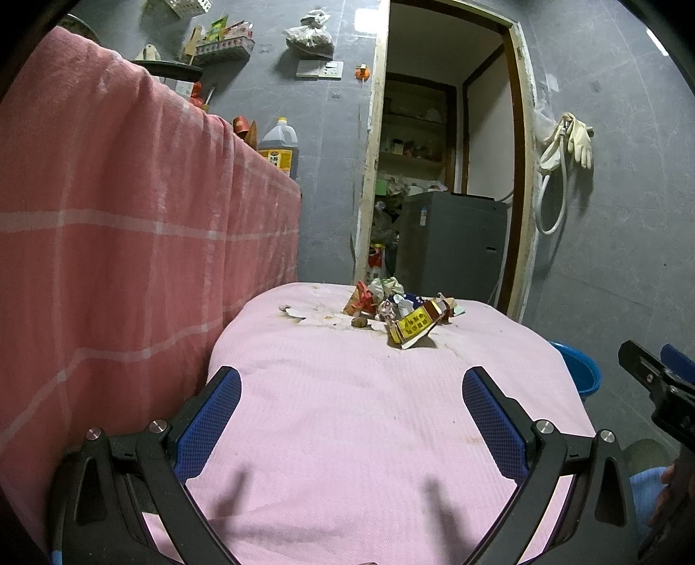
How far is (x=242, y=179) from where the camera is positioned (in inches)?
12.71

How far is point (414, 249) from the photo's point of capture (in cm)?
146.9

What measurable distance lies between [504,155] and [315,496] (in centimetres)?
179.5

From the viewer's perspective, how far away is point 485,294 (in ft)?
4.501

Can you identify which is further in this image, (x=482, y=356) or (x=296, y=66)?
(x=296, y=66)

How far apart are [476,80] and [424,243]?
5.183ft

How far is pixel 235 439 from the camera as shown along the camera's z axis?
5.66 inches

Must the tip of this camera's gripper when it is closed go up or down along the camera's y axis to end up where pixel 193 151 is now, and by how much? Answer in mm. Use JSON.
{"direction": "up", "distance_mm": 166}

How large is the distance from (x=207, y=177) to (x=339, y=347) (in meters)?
0.226

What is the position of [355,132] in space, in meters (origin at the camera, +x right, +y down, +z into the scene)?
(0.024, -0.563, 0.817)

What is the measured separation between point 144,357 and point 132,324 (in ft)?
0.111

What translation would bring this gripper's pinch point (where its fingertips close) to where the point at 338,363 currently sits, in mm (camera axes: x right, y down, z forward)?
(-10, 32, 113)

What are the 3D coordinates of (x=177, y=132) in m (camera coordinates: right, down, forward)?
(-0.143, -0.134, 0.158)

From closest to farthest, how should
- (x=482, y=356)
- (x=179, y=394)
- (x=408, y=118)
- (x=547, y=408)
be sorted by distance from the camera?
(x=547, y=408) → (x=179, y=394) → (x=482, y=356) → (x=408, y=118)

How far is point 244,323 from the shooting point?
311 mm

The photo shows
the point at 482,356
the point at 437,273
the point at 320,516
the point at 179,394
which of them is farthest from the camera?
the point at 437,273

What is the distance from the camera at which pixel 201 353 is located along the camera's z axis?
27.0 cm

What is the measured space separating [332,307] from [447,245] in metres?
1.061

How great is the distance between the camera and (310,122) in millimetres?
794

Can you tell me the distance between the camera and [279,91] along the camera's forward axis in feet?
2.464

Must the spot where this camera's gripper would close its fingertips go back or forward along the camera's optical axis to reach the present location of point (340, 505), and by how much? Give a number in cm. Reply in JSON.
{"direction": "back", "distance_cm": 2.3}

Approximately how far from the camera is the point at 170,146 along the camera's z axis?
0.509 ft

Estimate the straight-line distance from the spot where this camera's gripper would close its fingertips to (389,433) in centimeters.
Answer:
7.8

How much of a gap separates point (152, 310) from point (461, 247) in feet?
4.492

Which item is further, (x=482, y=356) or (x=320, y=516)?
(x=482, y=356)

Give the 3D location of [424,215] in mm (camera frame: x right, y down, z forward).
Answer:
(396, -407, 1330)
